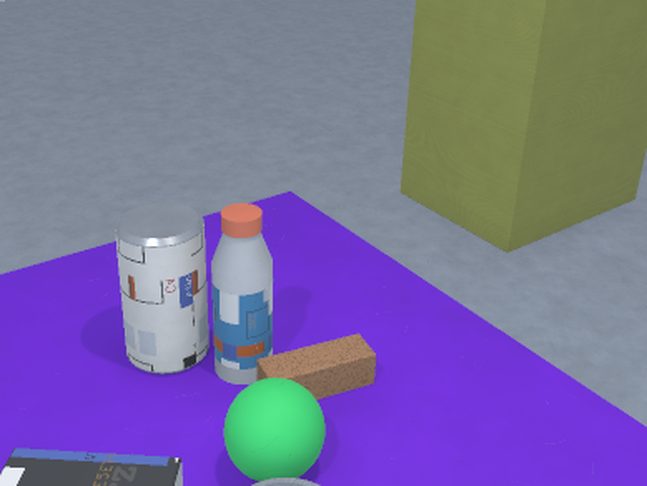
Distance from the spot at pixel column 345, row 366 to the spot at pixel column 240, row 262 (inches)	4.5in
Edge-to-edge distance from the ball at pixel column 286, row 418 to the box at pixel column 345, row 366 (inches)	0.8in
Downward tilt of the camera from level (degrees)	30 deg
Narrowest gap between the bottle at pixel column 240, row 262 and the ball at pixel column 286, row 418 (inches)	2.2in
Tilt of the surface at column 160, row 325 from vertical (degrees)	0 deg
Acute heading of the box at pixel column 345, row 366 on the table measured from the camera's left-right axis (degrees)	24 deg
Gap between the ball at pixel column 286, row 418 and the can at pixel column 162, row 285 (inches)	3.5in
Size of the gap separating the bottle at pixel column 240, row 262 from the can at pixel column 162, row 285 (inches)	0.4in
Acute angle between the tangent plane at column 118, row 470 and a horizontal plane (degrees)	0 deg
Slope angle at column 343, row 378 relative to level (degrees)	90 deg
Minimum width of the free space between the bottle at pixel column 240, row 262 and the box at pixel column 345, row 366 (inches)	0.3in
